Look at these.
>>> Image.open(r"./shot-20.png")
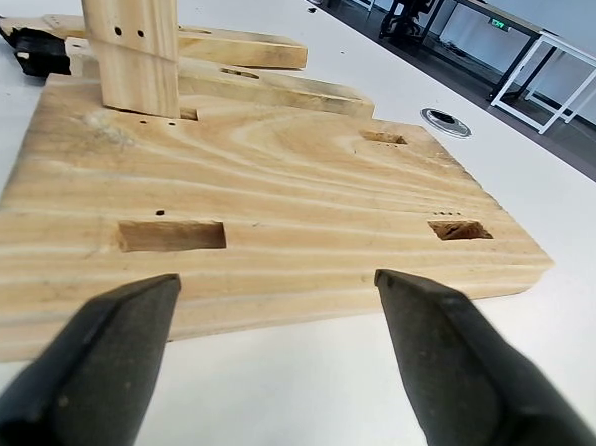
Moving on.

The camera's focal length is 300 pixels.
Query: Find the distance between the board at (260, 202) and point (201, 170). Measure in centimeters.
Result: A string stretched from the board at (260, 202) to point (201, 170) would measure 3.3 centimeters.
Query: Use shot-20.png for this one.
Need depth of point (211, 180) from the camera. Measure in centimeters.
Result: Point (211, 180) appears at a camera distance of 14.7 centimeters.
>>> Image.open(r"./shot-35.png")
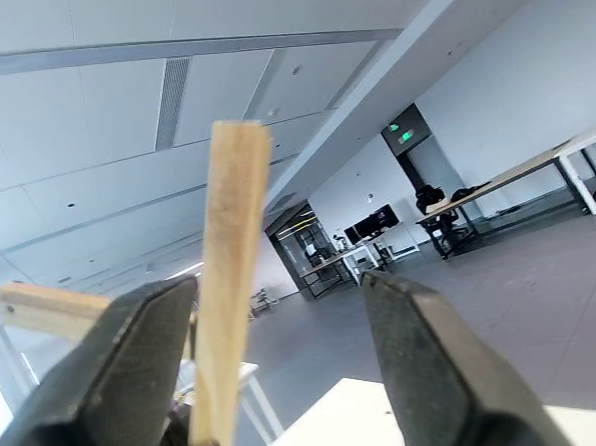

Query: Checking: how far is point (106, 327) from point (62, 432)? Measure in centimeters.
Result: The distance from point (106, 327) to point (62, 432) is 2.2 centimeters.
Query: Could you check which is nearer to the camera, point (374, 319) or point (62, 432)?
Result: Out of point (374, 319) and point (62, 432), closest to the camera is point (62, 432).
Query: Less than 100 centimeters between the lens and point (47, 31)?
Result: No.
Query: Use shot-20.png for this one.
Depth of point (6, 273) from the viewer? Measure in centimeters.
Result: Point (6, 273) has a depth from the camera of 9.5 centimeters.
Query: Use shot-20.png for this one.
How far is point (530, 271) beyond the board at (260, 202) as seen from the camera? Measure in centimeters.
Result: Along the viewing axis, point (530, 271) lies beyond the board at (260, 202) by 3.5 centimeters.
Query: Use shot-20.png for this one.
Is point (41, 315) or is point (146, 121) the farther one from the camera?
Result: Comparing point (41, 315) with point (146, 121), the object at greater depth is point (146, 121).
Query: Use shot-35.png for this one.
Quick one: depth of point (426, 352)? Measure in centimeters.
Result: Looking through the camera, point (426, 352) is about 6.2 centimeters away.
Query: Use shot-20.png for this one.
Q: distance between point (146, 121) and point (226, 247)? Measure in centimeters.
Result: The 3D distance between point (146, 121) and point (226, 247) comes to 9.0 centimeters.
